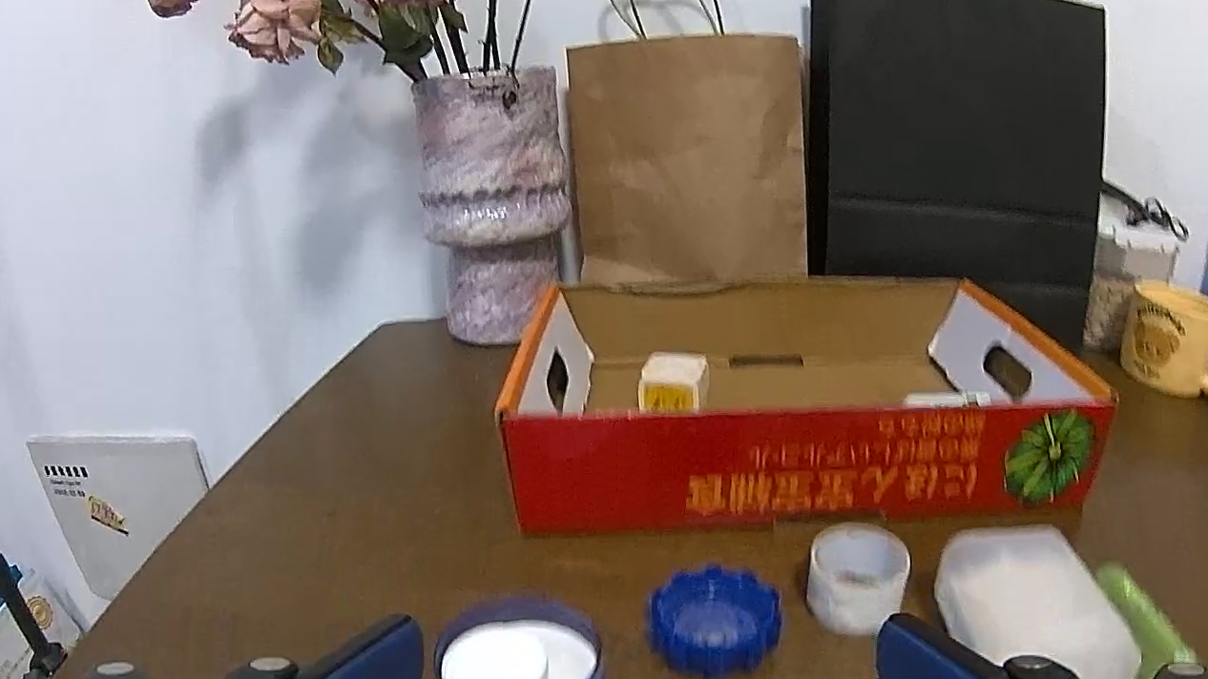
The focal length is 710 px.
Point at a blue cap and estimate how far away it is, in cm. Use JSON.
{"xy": [716, 619], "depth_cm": 29.2}
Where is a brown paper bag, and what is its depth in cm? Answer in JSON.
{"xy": [684, 129], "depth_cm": 58.7}
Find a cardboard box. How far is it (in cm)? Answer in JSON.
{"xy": [817, 370], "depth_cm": 56.2}
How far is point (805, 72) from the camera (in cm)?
58.7
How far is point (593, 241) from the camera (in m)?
0.655
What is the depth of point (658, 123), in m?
0.590
